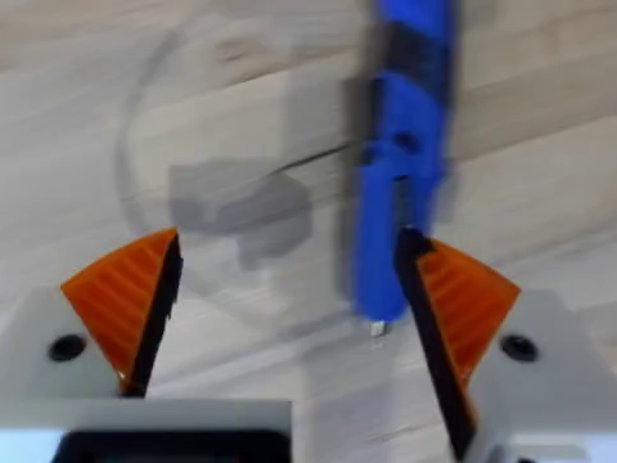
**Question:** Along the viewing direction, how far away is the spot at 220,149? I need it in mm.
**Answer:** 295 millimeters

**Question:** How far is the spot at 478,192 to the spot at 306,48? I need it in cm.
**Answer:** 15.2 centimeters

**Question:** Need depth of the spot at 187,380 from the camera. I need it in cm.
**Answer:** 33.3 centimeters

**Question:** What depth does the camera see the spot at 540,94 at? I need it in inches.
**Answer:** 12.6 inches

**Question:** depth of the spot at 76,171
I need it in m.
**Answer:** 0.285 meters

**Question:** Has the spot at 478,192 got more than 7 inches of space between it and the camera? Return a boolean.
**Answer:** true

